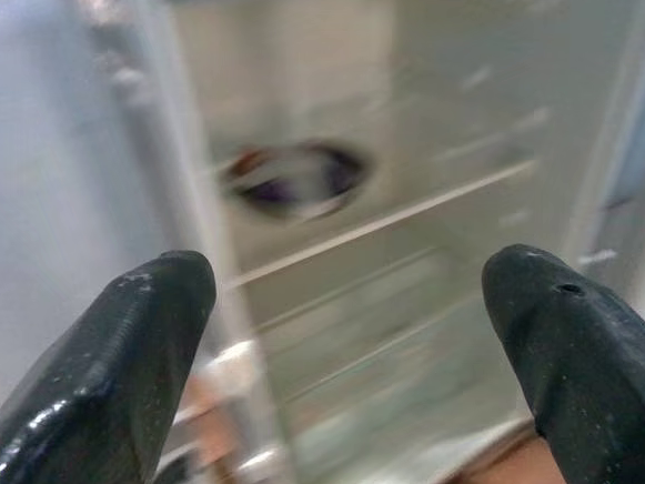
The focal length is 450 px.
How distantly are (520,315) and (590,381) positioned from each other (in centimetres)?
2.0

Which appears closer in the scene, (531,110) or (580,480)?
(580,480)

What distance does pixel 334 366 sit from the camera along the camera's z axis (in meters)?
0.596

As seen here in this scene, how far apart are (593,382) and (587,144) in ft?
1.413

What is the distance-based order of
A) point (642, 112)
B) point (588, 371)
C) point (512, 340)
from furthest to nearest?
point (642, 112), point (512, 340), point (588, 371)

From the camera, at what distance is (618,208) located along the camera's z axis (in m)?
0.436

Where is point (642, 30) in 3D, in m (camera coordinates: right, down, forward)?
(0.257, -0.170, 0.359)

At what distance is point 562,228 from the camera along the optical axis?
477 millimetres

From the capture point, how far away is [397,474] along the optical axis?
0.640m

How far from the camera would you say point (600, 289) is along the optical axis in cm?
7.5

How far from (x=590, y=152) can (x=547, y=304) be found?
0.420m

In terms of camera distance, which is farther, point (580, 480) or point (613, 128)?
point (613, 128)

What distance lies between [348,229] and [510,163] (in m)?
0.202

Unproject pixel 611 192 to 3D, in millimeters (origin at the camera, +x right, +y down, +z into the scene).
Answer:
(279, -48, 429)

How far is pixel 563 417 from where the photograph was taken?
0.237 ft

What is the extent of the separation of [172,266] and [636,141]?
451 millimetres

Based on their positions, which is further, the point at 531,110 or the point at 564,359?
the point at 531,110

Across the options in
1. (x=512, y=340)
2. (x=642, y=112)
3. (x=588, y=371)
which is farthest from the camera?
(x=642, y=112)

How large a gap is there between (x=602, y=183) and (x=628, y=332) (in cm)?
43.3

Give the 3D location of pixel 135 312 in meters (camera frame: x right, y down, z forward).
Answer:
(-0.028, 0.011, 0.067)

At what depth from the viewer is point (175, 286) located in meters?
0.079

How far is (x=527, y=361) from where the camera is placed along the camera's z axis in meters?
0.083

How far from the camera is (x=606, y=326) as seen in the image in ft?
0.214
